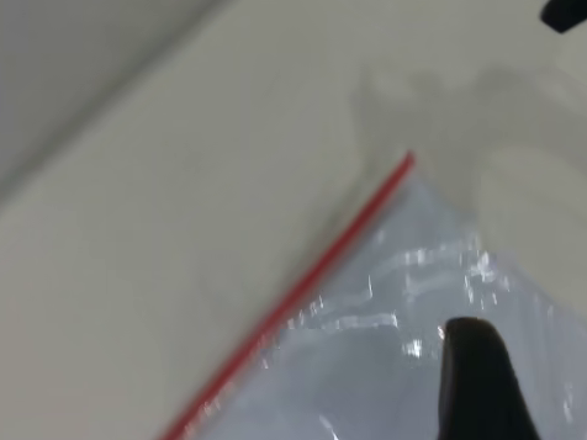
If you measured straight from point column 119, row 345 to point column 3, row 47 with a ruler, what would you get?
0.207 m
What is the depth value of point column 3, row 47?
0.487 m
Is the separation between point column 68, row 245 and the camera under 0.4 m? Write 1 for yes and 0 for no.
0
How far does the camera sit from point column 119, row 345?
0.520 m
What depth does the camera see point column 4, row 407 at?
0.488 m
